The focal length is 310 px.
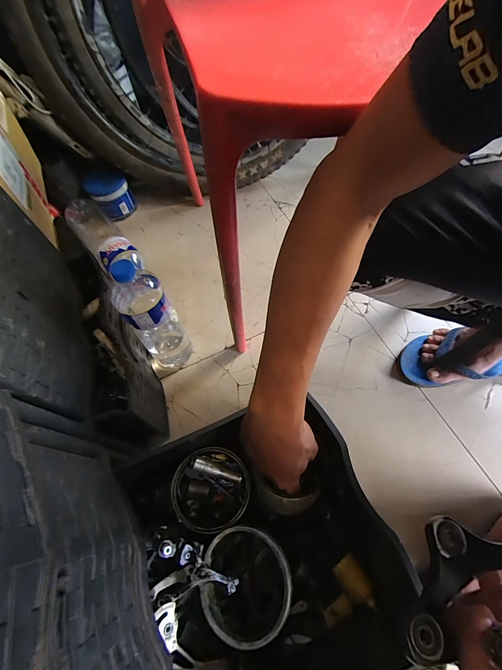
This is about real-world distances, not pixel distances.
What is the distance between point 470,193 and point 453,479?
0.44 meters

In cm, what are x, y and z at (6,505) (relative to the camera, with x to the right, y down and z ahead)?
(-10.4, 7.3, 13.1)

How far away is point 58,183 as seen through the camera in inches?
28.86

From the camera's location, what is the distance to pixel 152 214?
33.67 inches

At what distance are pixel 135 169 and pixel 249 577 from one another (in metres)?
0.85

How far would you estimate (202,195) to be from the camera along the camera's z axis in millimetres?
851

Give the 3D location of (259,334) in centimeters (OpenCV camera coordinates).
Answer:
(1.8, -0.1, 65.0)

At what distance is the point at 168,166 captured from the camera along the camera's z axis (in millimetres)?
789

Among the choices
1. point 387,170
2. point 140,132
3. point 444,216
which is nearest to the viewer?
point 387,170

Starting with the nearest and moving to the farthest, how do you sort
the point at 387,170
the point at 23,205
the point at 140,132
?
the point at 387,170 < the point at 23,205 < the point at 140,132

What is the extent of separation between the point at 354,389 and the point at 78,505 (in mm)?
480

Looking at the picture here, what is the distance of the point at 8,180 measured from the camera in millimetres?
454

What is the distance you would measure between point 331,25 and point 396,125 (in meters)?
0.23

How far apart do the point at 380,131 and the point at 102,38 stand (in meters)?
0.77

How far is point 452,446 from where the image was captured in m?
0.54

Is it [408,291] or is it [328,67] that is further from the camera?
[408,291]

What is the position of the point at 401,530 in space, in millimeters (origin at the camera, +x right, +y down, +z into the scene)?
(237, 308, 486)

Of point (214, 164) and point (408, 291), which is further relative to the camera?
point (408, 291)

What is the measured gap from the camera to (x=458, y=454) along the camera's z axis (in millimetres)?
530

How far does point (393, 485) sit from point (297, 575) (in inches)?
8.45

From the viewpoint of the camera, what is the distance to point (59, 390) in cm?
32.5

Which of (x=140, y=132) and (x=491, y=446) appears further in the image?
(x=140, y=132)

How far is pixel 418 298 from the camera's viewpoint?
0.43 meters
